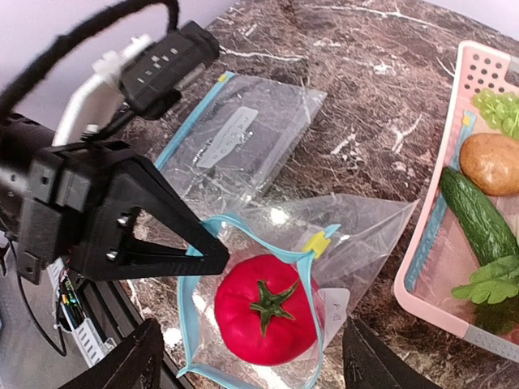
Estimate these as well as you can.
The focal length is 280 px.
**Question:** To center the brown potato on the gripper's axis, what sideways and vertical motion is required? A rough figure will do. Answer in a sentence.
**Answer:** Move 221 millimetres right and 37 millimetres up to align with the brown potato.

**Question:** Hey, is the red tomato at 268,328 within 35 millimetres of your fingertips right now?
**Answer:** Nope.

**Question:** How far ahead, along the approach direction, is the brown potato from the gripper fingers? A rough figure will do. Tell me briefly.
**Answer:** Close to 128 millimetres.

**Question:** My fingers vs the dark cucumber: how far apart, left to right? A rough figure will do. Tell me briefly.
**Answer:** 209 millimetres right, more or less.

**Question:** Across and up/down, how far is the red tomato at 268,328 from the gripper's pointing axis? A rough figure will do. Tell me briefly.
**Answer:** The gripper should go 9 millimetres right and 54 millimetres down.

